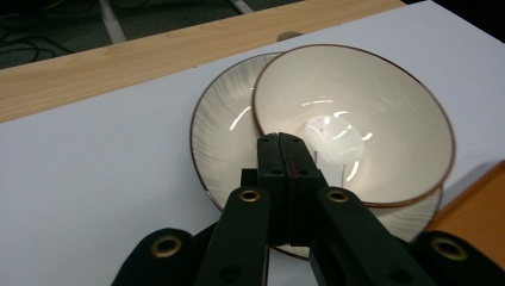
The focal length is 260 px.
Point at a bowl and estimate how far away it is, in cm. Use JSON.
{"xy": [359, 119], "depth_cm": 18.6}
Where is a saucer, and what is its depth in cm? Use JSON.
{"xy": [223, 136], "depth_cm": 20.4}
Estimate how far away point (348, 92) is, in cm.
18.6
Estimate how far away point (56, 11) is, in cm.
141.0
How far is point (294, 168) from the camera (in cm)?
8.4
